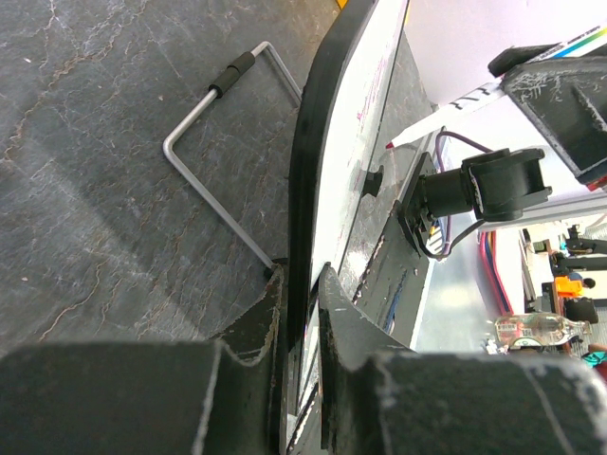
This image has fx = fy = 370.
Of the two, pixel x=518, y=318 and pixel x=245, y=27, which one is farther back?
Pixel x=518, y=318.
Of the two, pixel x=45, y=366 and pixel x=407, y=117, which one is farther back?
Pixel x=407, y=117.
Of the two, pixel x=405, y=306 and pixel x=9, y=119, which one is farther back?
Pixel x=405, y=306.
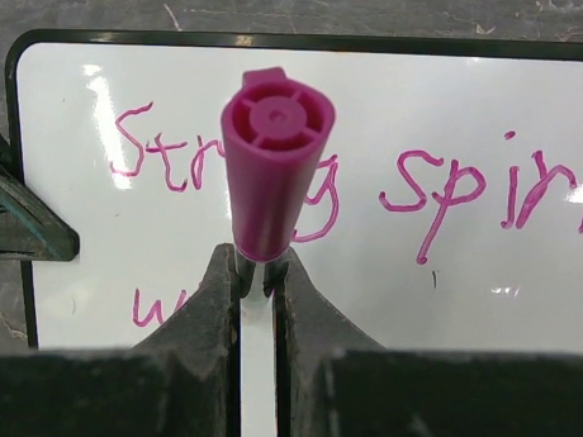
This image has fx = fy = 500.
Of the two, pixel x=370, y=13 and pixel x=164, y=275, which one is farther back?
Pixel x=370, y=13.
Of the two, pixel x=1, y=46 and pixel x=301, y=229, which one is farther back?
Pixel x=1, y=46.
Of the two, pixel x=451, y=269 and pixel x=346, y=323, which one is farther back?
Pixel x=451, y=269.
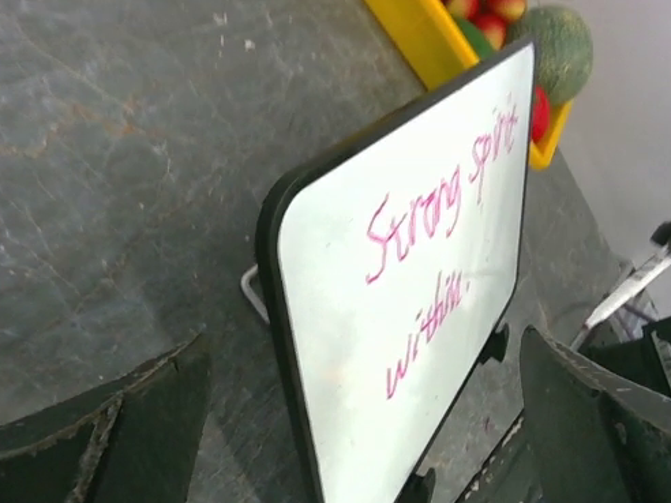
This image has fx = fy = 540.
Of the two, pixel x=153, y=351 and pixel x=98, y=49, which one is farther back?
Pixel x=98, y=49.
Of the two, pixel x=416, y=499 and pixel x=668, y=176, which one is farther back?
Pixel x=668, y=176.
